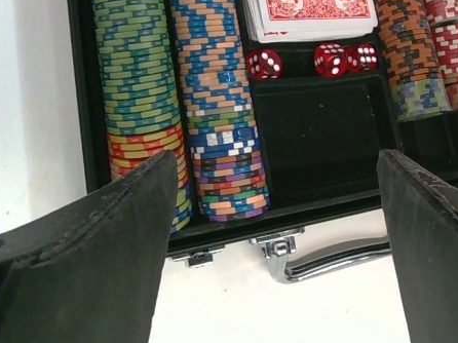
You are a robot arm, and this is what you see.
the case seen at (323, 142) lateral side relative to the gripper - right
gap fingertips the handle seen at (348, 254) - 0.17 metres
TCP approach offset of the case seen at (323, 142) - 0.09 metres
